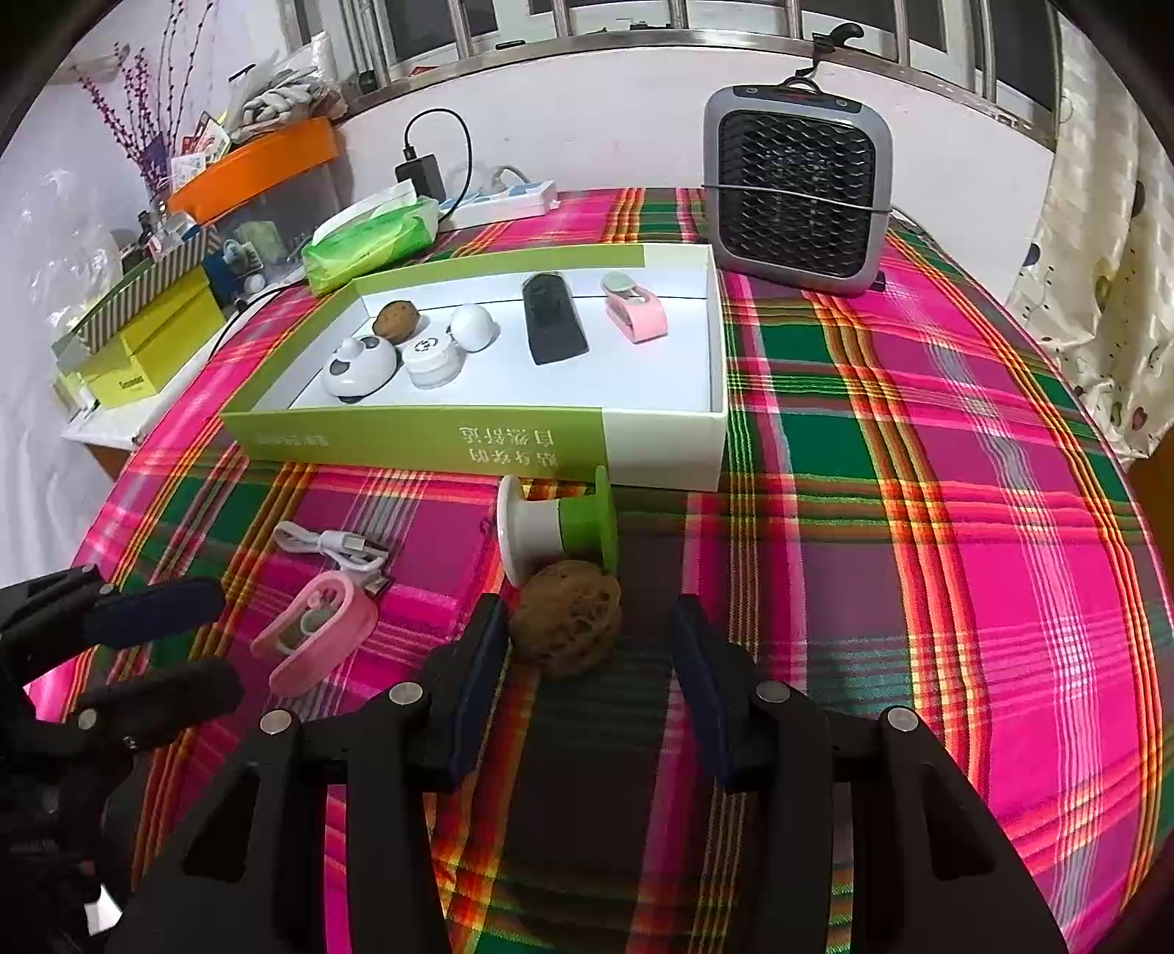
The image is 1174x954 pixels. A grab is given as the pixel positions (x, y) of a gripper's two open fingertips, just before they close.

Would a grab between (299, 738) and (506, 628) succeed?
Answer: No

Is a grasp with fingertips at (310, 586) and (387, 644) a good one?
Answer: Yes

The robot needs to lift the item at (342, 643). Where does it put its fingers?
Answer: [[241, 679], [409, 588]]

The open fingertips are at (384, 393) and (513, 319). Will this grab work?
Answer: Yes

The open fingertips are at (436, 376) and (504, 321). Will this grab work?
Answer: No

